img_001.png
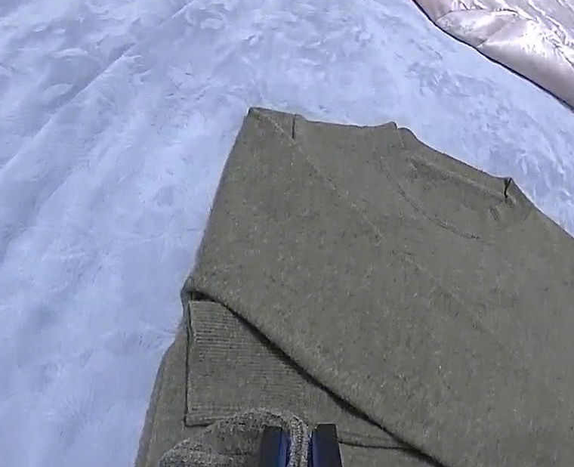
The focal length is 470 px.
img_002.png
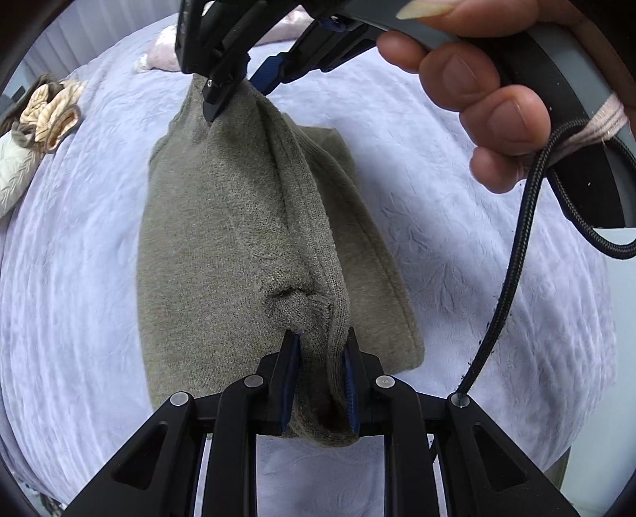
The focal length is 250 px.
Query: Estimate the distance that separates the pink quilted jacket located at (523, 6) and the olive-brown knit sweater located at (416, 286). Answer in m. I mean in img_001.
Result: 0.615 meters.
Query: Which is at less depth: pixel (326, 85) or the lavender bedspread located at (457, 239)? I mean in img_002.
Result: The lavender bedspread located at (457, 239).
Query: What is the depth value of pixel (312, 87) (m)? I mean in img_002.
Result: 0.290 meters.
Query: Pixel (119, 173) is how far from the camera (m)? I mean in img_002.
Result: 0.266 meters.
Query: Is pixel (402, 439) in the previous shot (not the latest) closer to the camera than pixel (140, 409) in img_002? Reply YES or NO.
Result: NO.
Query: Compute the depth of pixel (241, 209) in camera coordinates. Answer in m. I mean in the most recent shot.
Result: 0.126 meters.
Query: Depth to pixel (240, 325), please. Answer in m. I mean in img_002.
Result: 0.127 meters.
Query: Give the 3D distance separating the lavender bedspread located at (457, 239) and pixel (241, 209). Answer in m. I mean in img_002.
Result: 0.215 meters.
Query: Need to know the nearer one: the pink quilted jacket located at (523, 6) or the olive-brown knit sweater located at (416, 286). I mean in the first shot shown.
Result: The olive-brown knit sweater.
